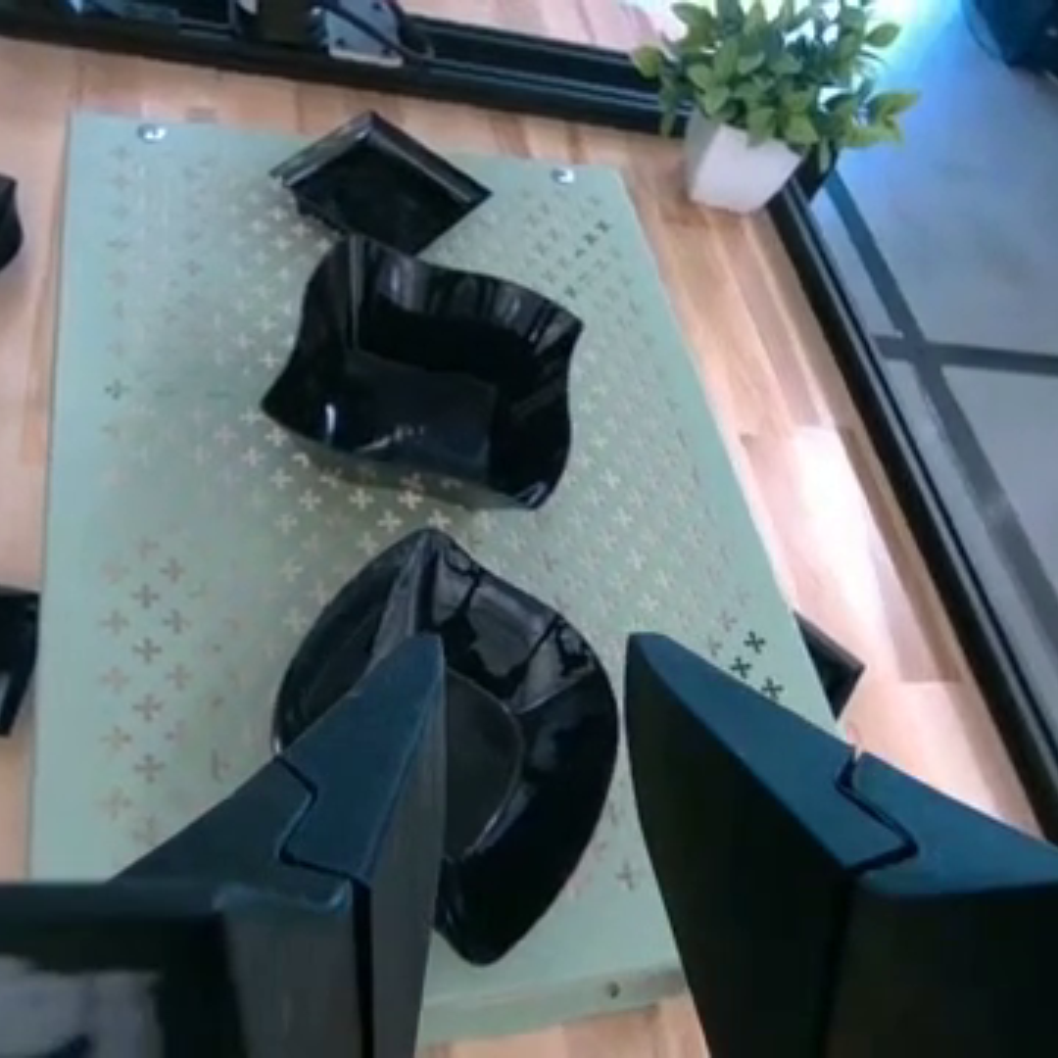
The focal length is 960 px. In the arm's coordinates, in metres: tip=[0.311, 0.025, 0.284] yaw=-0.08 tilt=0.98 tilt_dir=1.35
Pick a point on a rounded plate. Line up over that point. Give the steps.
Rounded plate: pixel (471, 601)
Where the gripper would land: (327, 1035)
Gap right in the picture ≈ 0.015 m
Gap up in the picture ≈ 0.084 m
Picture right, in the arm's axes = (cos(yaw), sin(yaw)) = (cos(-0.08), sin(-0.08)) = (0.997, -0.080)
Picture up, in the arm's axes = (-sin(yaw), cos(yaw)) = (0.080, 0.997)
Move = gap right * picture right + gap up * picture up = 0.015 * (0.997, -0.080) + 0.084 * (0.080, 0.997) = (0.022, 0.083) m
Target = tip + move = (0.311, 0.025) + (0.022, 0.083) = (0.333, 0.108) m
Distance to move = sqrt(0.022^2 + 0.083^2) = 0.086 m
Already lined up (within 0.02 m)? 0.086 >= 0.02, so no
